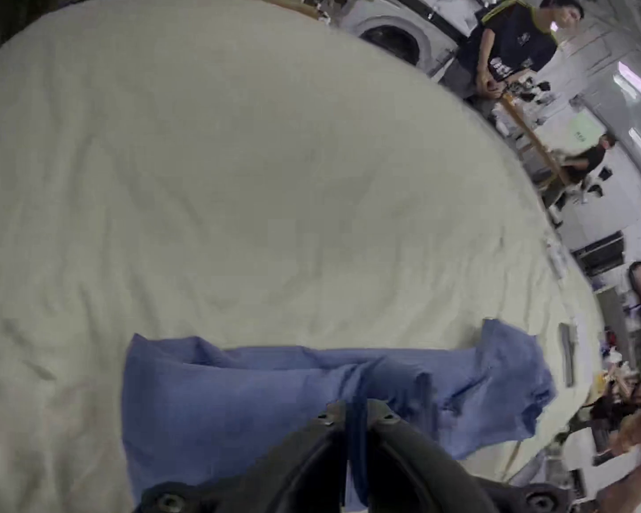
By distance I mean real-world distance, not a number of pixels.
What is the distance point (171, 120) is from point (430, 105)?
56.0 centimetres

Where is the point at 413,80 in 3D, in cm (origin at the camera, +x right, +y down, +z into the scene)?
(24.1, -51.2, 57.9)

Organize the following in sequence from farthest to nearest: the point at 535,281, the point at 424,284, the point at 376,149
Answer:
the point at 535,281, the point at 376,149, the point at 424,284

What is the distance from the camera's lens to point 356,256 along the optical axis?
0.691 ft

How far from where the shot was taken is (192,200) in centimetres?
16.8

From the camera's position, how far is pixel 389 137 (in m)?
0.326

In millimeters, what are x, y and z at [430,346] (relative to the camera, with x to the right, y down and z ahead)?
(101, 81, 205)

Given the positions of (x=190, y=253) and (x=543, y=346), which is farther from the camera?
(x=543, y=346)

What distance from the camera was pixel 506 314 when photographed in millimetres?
290

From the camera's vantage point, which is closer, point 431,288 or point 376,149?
point 431,288

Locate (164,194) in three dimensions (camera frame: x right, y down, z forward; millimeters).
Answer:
(-113, -48, 161)

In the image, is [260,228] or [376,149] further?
[376,149]

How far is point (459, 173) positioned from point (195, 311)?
44.9cm

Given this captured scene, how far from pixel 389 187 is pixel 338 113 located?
12.2cm

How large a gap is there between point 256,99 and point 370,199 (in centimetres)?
16.9

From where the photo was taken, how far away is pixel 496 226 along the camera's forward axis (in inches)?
14.94

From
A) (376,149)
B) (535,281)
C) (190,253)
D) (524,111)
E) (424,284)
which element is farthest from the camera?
(524,111)

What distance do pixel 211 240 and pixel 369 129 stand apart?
25.7 centimetres

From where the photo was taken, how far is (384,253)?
0.744ft

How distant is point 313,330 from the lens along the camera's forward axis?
0.169m

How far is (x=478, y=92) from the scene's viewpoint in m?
0.989

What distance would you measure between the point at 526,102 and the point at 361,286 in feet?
15.439

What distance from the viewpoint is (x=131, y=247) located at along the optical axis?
0.137 meters
